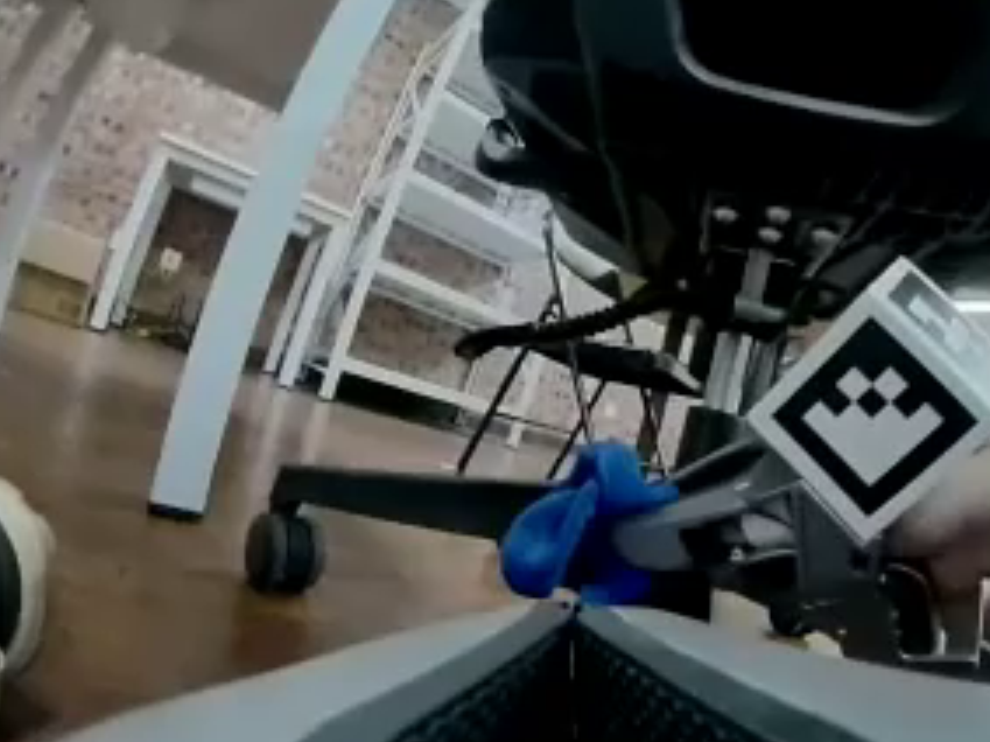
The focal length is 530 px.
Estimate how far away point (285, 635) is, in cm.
30.8
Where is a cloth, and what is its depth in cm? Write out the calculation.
Location: (554, 547)
Opposite edges: (546, 496), (650, 590)
Size in the image = sqrt((650 - 546)^2 + (590 - 496)^2) = 140 px
Real size: about 7.5 cm
Depth = focal length * real size / size in the image = 530 * 7.5 / 140 = 28.4 cm
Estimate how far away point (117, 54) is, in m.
1.84
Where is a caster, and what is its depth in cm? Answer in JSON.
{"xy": [281, 554], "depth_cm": 35.2}
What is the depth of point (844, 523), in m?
0.17
